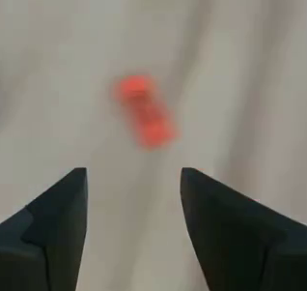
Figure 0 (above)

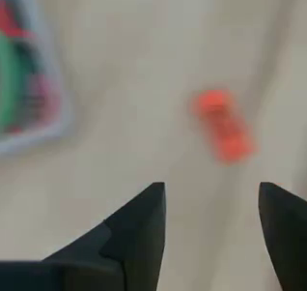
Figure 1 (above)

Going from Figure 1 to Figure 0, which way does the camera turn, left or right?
right
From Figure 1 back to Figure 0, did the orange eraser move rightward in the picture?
no
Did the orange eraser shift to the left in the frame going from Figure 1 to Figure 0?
yes
